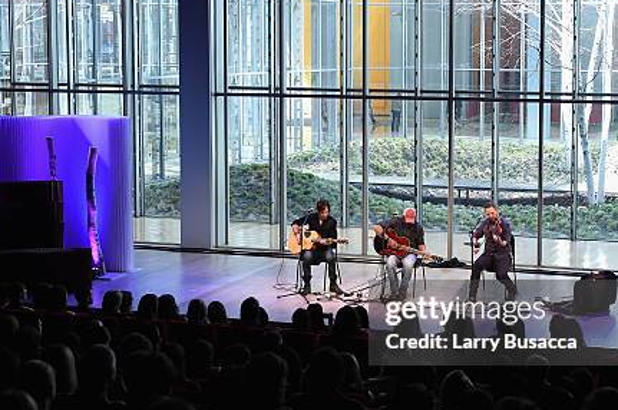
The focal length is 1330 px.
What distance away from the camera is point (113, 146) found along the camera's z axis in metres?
18.1

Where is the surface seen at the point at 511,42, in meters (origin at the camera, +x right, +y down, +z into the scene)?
(2.83, -2.28, 18.71)

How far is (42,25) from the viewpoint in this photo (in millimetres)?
21316

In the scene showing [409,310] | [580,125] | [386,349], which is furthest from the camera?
[580,125]

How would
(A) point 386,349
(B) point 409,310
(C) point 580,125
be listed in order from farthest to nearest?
(C) point 580,125, (B) point 409,310, (A) point 386,349

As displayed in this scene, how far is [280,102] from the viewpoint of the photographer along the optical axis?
19.8 meters

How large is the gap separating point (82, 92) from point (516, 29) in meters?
6.88

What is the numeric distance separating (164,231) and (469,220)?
494cm

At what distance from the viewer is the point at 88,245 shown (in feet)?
58.3

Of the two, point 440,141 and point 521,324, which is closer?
point 521,324

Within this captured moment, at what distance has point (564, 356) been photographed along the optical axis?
9934 mm

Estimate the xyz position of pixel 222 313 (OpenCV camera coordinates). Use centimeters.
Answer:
(-70, 89, 1086)

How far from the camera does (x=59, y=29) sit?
21225mm

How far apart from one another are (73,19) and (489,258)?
873 centimetres

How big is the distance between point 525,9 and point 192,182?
18.2ft

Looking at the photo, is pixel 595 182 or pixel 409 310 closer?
pixel 409 310

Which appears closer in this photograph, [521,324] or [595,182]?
[521,324]

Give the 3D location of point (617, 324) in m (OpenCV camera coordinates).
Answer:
(3.41, 1.33, 14.77)

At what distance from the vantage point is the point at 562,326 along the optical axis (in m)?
10.3

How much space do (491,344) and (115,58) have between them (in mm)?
11974

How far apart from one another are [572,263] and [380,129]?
3.37 metres

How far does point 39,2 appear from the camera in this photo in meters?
21.3

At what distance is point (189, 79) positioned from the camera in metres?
19.9
